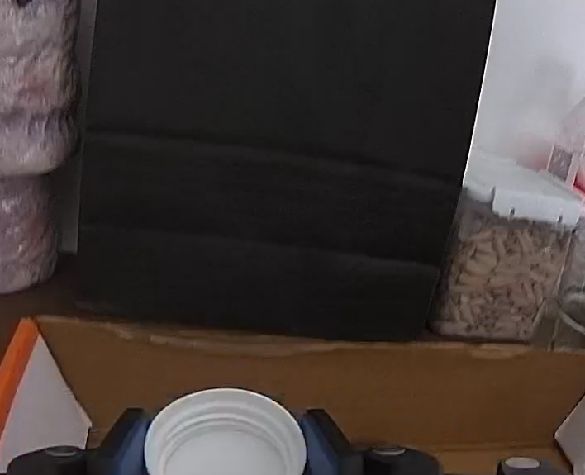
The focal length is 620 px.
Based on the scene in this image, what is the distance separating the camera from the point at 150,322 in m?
0.433

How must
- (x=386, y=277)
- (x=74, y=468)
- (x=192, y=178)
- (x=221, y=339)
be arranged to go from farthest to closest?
(x=386, y=277), (x=192, y=178), (x=221, y=339), (x=74, y=468)

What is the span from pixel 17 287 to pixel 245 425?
0.347 metres

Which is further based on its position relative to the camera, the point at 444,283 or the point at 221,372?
the point at 444,283

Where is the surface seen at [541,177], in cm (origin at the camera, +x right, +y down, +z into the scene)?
(21.2, -5.3, 49.3)

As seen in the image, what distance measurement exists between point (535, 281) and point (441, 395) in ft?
0.589

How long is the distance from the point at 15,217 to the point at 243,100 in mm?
183

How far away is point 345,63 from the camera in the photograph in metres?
0.385

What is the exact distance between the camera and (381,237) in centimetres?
42.6

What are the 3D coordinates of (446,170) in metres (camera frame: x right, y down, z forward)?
(0.105, -0.046, 0.409)

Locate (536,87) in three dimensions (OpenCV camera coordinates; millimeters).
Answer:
(222, -137, 517)

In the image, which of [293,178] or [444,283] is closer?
[293,178]

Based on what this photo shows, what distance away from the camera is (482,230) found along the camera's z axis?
1.431 feet

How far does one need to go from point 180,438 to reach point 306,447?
0.092ft

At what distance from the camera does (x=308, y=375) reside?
11.90 inches

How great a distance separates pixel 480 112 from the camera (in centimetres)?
52.3

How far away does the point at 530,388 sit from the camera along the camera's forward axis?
1.088 feet

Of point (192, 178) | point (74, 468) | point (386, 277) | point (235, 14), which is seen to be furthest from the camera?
point (386, 277)

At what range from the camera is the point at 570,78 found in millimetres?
516

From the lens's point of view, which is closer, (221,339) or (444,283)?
(221,339)

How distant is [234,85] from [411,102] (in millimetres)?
116

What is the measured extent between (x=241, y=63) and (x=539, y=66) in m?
0.289

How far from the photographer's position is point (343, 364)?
30.3 cm
